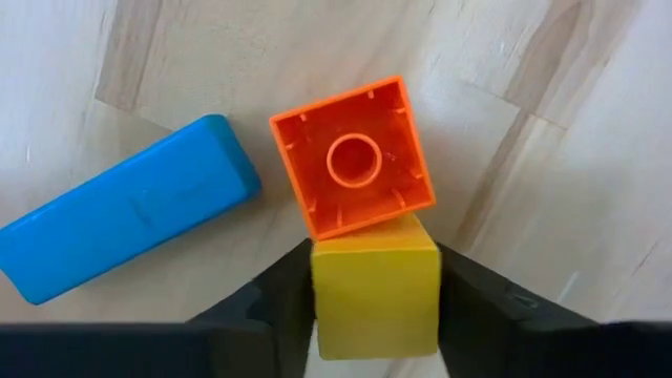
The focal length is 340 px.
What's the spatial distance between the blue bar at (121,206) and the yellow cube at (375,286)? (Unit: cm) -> 7.0 centimeters
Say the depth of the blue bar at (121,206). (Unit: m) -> Close to 0.090 meters.
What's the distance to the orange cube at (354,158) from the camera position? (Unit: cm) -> Estimated at 8.5 centimeters.
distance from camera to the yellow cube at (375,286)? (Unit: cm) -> It's roughly 7.9 centimeters from the lens.
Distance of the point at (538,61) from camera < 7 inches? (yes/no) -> Yes
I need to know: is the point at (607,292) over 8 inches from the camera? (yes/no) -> No
